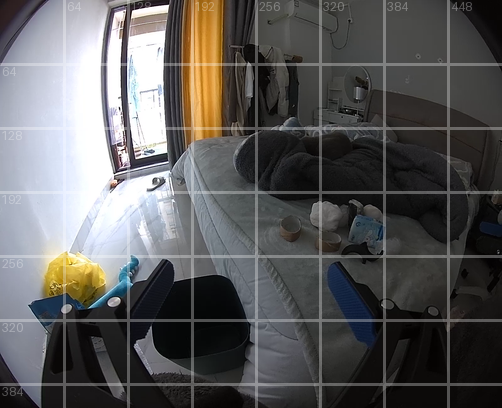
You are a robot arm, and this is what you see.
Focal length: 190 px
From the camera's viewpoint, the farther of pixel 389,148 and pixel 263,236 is pixel 389,148.
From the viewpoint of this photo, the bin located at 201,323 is 56.2 cm away.
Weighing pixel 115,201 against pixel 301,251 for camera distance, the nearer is pixel 301,251.
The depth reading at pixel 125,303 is 6.6 cm.
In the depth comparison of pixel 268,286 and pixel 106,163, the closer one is pixel 268,286.
